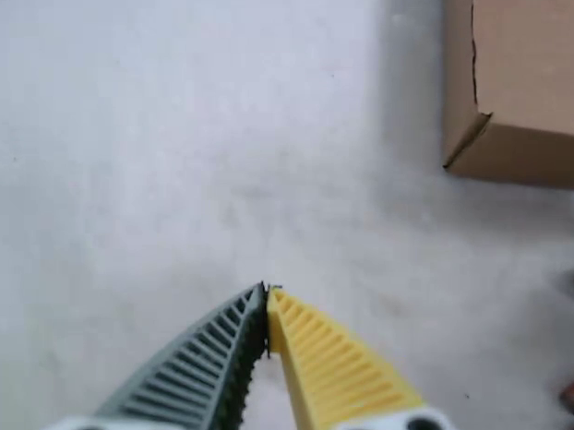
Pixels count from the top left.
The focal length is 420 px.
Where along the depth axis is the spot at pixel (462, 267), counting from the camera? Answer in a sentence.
From where the picture was taken, the spot at pixel (462, 267) is about 16.6 centimetres away.

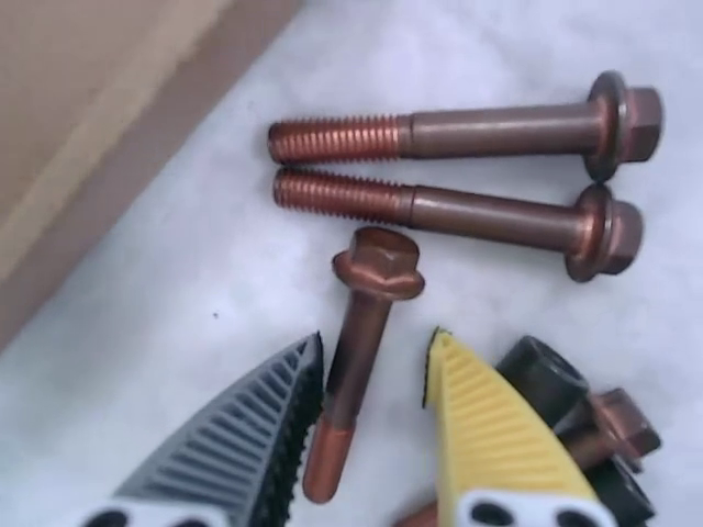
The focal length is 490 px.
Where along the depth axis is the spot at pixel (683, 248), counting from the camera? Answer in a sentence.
From where the picture was taken, the spot at pixel (683, 248) is about 11.4 centimetres away.

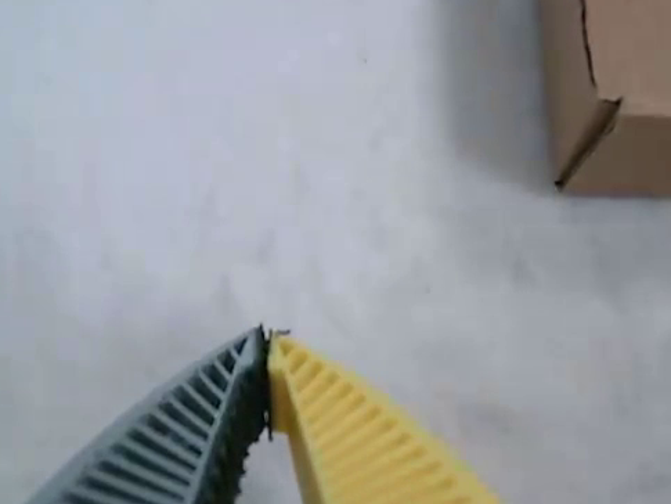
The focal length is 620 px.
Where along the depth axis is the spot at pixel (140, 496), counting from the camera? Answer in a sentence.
From where the picture was taken, the spot at pixel (140, 496) is about 8.4 centimetres away.

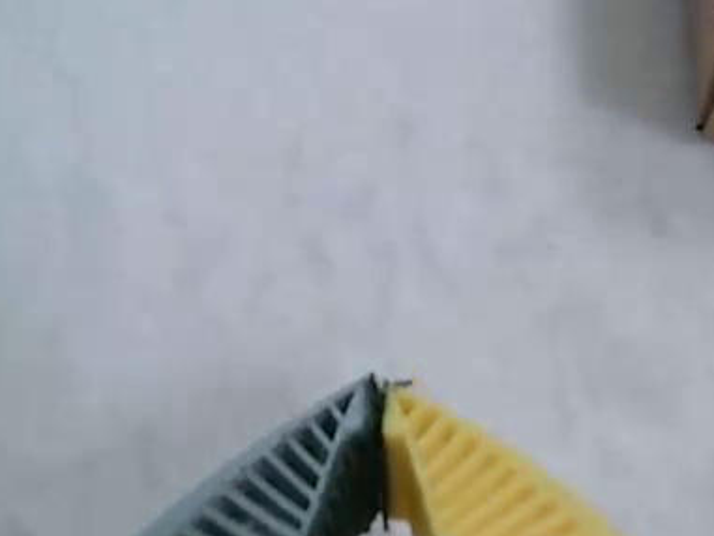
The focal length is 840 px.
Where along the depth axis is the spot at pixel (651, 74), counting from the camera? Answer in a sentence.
From where the picture was taken, the spot at pixel (651, 74) is about 20.2 centimetres away.

